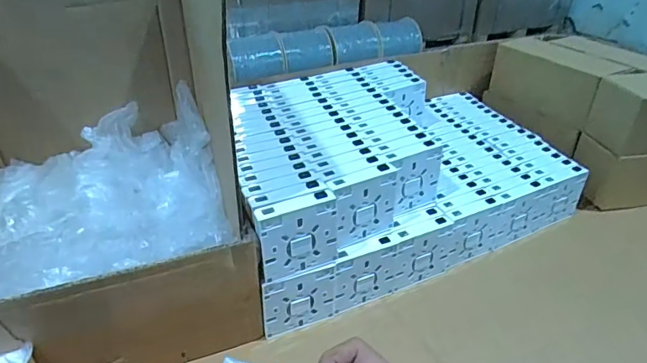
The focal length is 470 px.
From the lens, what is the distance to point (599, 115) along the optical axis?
72.7 centimetres

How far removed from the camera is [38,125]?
0.60 metres

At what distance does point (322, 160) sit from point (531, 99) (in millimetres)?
500

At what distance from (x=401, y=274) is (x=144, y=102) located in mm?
416

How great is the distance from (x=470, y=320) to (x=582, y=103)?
414 mm

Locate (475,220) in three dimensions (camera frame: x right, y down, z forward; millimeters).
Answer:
(204, 53, 625)

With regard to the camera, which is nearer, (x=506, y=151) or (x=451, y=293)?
(x=451, y=293)

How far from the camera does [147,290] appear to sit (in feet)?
1.48

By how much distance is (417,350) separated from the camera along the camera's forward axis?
52.7 cm

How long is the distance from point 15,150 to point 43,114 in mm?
62

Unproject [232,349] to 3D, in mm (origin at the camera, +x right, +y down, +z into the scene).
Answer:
(-102, 190, 527)

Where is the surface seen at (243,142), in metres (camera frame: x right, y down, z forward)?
(-0.099, -0.049, 0.583)

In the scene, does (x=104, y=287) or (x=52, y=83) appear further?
(x=52, y=83)

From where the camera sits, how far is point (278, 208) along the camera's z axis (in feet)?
1.55

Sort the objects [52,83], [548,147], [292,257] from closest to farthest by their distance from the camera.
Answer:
[292,257]
[52,83]
[548,147]

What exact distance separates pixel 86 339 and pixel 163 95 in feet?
1.10

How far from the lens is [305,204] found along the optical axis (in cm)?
47.8

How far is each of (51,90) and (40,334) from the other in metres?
0.31

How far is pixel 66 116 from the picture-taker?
0.61 metres

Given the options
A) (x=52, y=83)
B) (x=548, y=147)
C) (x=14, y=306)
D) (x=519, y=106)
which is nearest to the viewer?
(x=14, y=306)

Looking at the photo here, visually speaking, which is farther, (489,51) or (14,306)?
(489,51)

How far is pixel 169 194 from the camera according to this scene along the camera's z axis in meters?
0.59

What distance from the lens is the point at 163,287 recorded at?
0.46 m
